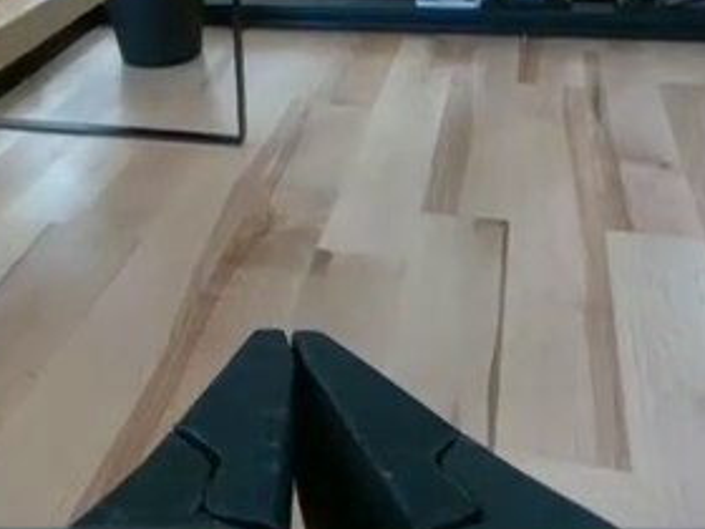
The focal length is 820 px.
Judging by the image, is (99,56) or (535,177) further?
(99,56)

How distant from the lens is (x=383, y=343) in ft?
1.126

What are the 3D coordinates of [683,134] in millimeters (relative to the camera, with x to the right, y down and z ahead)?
(189, -76, 507)

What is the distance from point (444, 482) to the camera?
0.068 meters

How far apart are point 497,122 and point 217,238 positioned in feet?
0.680

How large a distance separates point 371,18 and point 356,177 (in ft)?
0.832

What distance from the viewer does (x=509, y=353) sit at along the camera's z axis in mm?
340

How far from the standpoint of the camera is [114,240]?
0.404 meters

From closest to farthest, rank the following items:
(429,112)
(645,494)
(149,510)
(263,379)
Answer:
(149,510), (263,379), (645,494), (429,112)

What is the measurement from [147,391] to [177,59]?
36.8 cm

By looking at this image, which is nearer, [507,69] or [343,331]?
[343,331]

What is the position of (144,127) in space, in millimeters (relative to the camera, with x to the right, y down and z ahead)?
(-137, -90, 520)

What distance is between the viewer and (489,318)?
0.358 m

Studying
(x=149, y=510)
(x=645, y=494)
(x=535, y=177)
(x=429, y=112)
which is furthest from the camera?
(x=429, y=112)

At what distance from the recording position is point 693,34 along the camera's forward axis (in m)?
0.637

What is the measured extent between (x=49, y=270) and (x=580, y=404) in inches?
9.53

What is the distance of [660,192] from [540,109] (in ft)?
0.370

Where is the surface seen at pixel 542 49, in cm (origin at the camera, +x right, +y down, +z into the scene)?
(13.8, -16.0, 62.8)

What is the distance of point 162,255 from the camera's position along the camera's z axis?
0.394 meters

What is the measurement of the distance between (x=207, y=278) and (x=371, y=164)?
139mm

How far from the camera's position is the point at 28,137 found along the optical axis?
19.87 inches

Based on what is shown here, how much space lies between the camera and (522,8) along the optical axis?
650 mm

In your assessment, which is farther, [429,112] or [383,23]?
[383,23]
